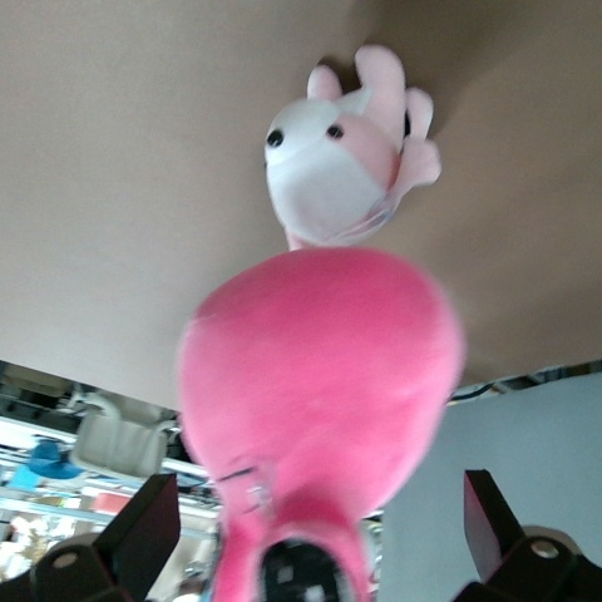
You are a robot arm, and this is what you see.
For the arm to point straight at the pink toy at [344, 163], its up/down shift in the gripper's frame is 13.5cm up.
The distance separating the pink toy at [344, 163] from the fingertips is 23.3cm.
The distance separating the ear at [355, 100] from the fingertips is 31.8cm.
